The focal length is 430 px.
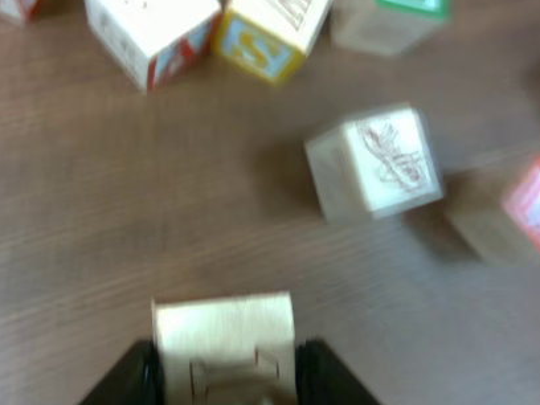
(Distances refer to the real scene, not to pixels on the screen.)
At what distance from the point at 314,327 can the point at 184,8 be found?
12.5 cm

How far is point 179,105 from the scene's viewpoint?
0.16 m

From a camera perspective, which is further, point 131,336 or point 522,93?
point 522,93

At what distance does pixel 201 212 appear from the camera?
0.530 feet

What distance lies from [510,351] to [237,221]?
0.457 ft

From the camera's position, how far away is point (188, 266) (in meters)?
0.16

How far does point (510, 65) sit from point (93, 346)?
0.23 meters

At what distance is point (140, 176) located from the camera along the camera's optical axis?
155 mm

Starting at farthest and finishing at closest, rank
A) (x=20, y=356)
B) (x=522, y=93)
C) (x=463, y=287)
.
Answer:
(x=522, y=93) → (x=463, y=287) → (x=20, y=356)

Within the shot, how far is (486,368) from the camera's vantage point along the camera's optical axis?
0.20 m

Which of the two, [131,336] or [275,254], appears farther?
[275,254]

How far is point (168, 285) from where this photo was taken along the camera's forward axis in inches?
6.08

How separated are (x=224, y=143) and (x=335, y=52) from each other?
0.213ft

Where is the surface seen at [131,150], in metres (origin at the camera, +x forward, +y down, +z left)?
(0.155, -0.019, 0.051)

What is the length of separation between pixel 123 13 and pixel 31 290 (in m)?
0.10

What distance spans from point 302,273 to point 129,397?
0.11m

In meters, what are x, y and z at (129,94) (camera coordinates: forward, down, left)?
(0.157, -0.040, 0.053)

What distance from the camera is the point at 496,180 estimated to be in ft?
0.60

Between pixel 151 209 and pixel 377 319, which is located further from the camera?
pixel 377 319

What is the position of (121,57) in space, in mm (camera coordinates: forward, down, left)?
(152, -52, 54)

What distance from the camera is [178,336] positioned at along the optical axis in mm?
88

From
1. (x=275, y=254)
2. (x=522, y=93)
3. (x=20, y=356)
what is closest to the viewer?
(x=20, y=356)

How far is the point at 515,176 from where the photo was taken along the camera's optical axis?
0.18 metres
